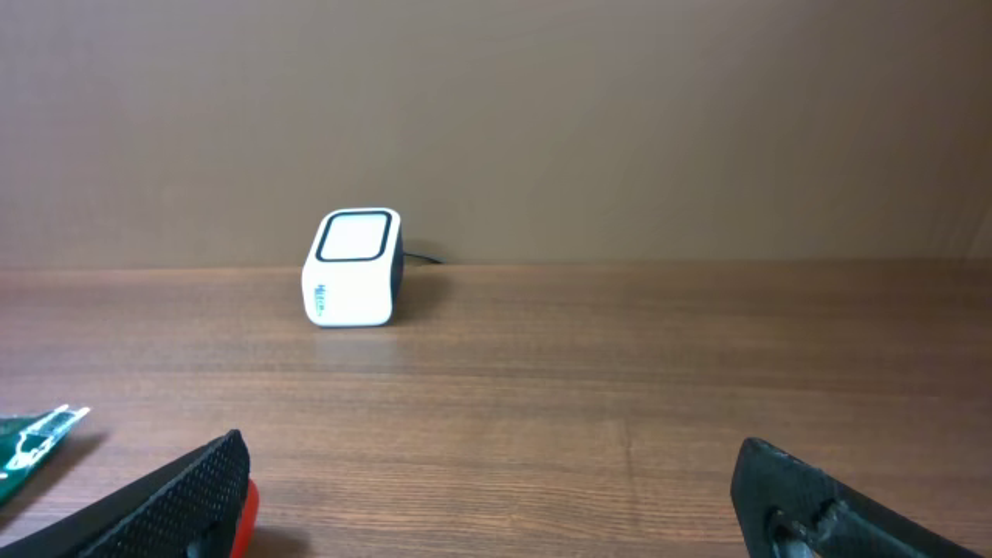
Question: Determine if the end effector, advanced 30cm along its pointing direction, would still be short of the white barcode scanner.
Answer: Yes.

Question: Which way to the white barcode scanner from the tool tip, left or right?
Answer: Left.

